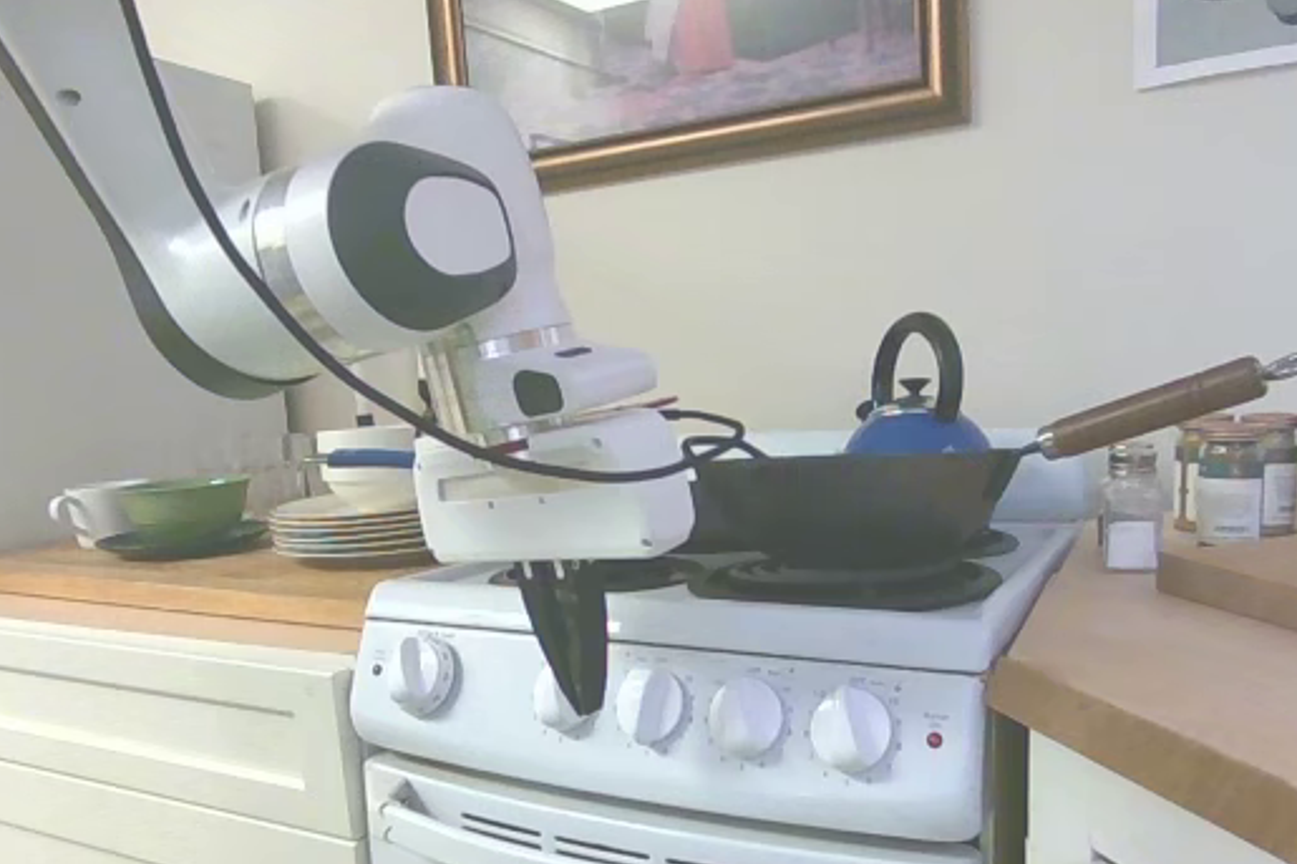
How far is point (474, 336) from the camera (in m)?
0.517
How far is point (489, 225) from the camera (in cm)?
47.5
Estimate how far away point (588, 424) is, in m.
0.499
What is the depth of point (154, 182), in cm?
46.8
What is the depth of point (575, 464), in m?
0.526
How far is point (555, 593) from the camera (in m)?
0.574
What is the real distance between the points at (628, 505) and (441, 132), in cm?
20.5
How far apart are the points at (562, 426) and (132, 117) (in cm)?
24.0
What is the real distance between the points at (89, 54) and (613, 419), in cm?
28.0
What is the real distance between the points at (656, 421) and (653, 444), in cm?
1.5
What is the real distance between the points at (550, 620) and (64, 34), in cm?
36.3
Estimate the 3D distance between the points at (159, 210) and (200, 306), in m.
0.052
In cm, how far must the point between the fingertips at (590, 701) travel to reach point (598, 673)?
2.2
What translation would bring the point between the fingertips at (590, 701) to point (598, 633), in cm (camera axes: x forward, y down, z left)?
-1.6, -4.3, -0.6
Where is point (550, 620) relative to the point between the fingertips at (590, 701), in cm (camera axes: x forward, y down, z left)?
-1.5, -5.0, 2.2
